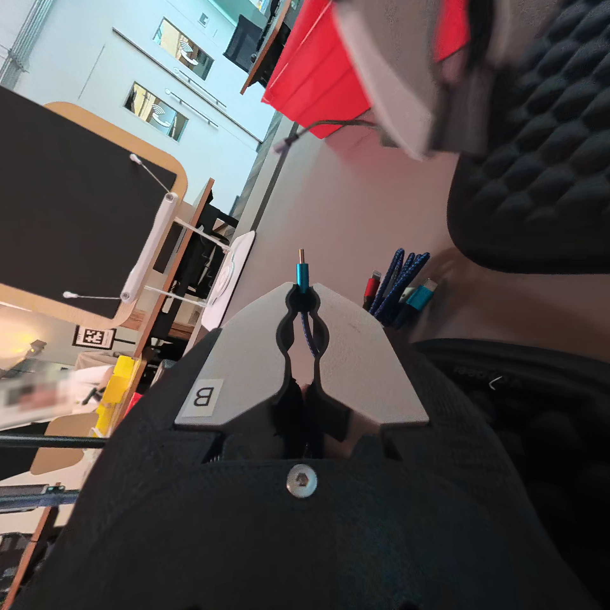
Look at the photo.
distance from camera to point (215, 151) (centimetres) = 443.2
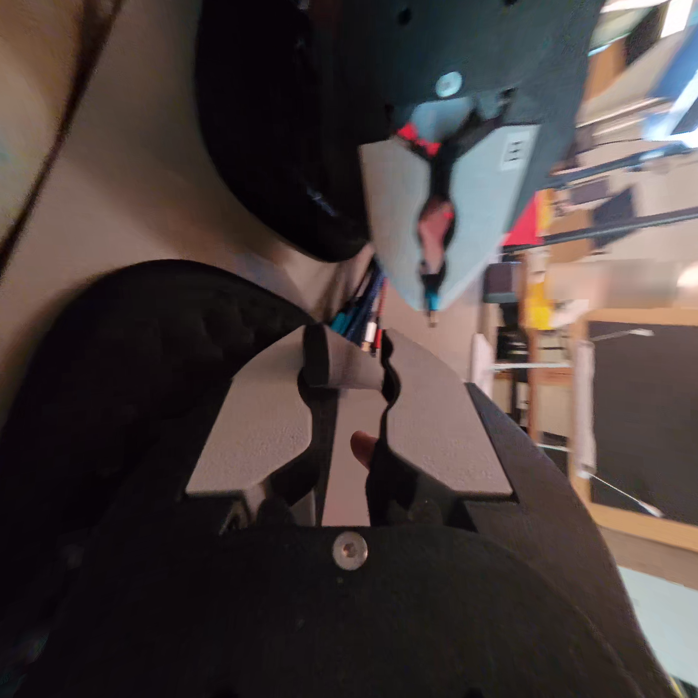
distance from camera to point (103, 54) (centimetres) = 9.5
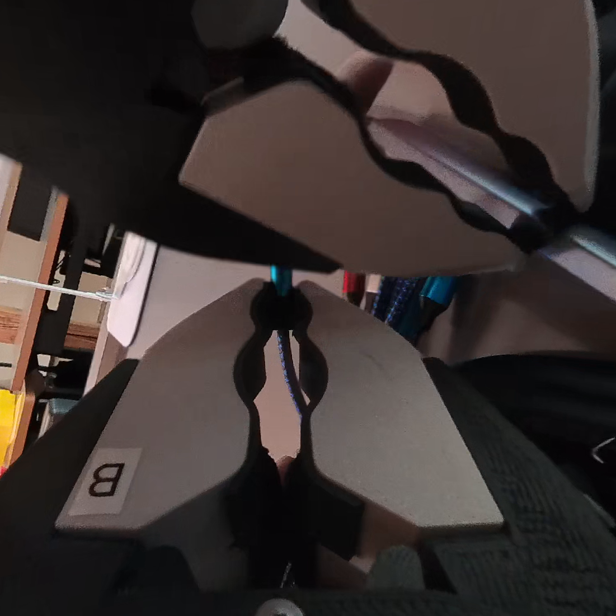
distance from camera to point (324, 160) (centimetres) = 8.5
